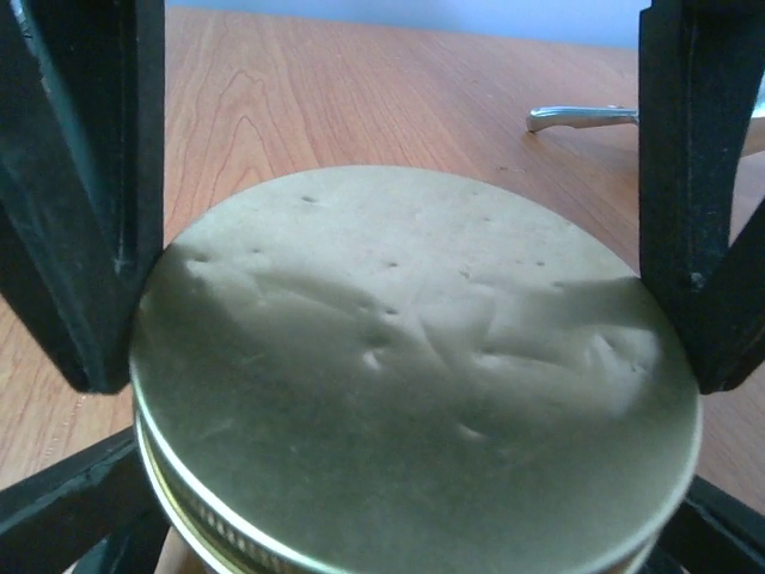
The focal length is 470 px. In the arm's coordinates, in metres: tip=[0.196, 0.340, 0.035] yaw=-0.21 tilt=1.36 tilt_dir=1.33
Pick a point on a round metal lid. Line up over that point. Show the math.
Round metal lid: at (399, 371)
Where the gripper would land: (388, 452)
Error right in the picture: about -0.003 m
Error up in the picture: about -0.013 m (measured in the arm's xy plane; from this camera angle, the point appears above the landing spot)
Picture right, in the arm's axes = (cos(yaw), sin(yaw)) = (cos(-0.21), sin(-0.21)) = (0.978, -0.208)
Picture up, in the arm's axes = (-sin(yaw), cos(yaw)) = (0.208, 0.978)
Move = error right * picture right + error up * picture up = -0.003 * (0.978, -0.208) + (-0.013) * (0.208, 0.978) = (-0.006, -0.012) m
Target = tip + move = (0.196, 0.340) + (-0.006, -0.012) = (0.190, 0.328) m
Distance to move = sqrt((-0.006)^2 + (-0.012)^2) = 0.013 m
Already lined up (within 0.02 m)? 0.013 < 0.02, so yes
